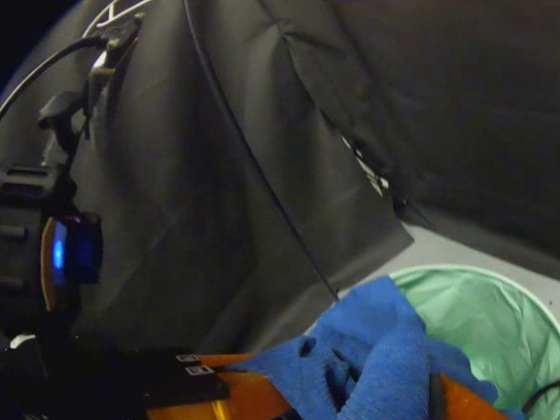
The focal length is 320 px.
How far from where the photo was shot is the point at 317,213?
907mm

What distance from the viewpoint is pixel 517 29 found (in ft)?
1.31

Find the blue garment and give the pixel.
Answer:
(377, 361)

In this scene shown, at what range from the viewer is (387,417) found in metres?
0.09

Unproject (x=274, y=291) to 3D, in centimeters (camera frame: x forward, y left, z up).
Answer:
(97.0, 2.7, -28.5)

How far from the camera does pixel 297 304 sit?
0.99m

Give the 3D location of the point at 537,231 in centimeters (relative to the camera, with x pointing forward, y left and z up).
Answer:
(60.0, -65.3, -4.8)

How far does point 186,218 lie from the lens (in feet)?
2.72

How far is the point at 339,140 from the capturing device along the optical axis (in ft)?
2.83

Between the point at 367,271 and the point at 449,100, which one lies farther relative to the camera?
the point at 367,271

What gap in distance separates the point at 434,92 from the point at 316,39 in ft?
1.48

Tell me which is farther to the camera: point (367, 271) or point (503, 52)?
point (367, 271)

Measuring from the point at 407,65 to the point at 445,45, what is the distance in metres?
0.13

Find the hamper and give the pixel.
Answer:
[512, 331]

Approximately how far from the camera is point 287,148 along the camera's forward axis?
0.89 meters

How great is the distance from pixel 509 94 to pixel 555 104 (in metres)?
0.11

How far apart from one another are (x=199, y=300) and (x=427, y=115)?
0.86 metres

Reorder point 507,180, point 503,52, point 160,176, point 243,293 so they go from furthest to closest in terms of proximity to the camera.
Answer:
1. point 243,293
2. point 160,176
3. point 507,180
4. point 503,52

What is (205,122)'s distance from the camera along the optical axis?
80.0cm
